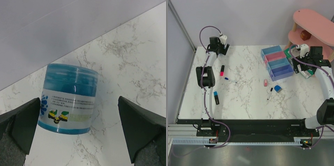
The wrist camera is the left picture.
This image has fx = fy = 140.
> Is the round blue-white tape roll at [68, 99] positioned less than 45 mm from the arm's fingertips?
yes
